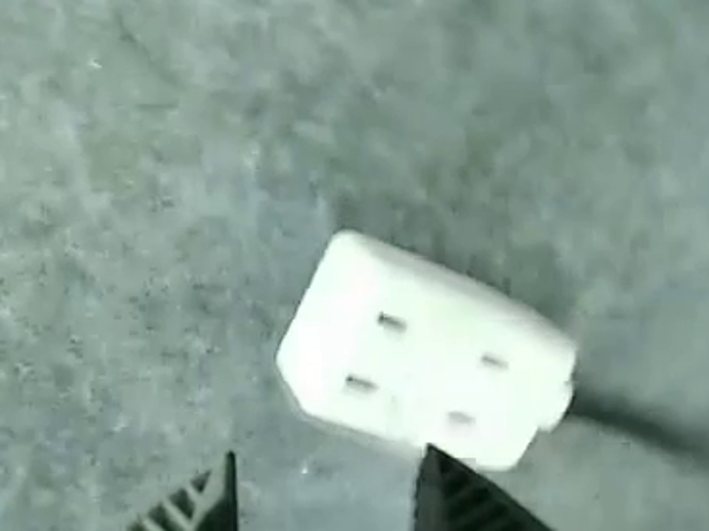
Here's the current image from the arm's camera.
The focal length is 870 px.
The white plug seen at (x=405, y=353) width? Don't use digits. Four centimetres
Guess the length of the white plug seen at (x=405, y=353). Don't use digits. Six centimetres
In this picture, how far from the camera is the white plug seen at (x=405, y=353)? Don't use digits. Sixteen centimetres
